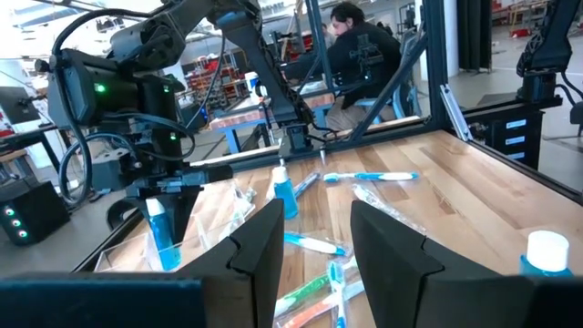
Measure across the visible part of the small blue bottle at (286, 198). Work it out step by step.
Actual size ≈ 9.5 cm
Opposite edges: (278, 166), (291, 218)
Apparent size = √((291 − 278)² + (218 − 166)²) = 54 px
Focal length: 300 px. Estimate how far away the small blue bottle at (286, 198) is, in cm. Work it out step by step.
Depth = focal length × actual size ÷ apparent size = 300 × 9.5 ÷ 54 = 52.8 cm
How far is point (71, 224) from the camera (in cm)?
304.0
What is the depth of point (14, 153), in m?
3.298
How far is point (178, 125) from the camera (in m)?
0.362
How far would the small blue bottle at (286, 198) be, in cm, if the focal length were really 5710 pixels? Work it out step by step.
Depth = focal length × actual size ÷ apparent size = 5710 × 9.5 ÷ 54 = 1004.5 cm
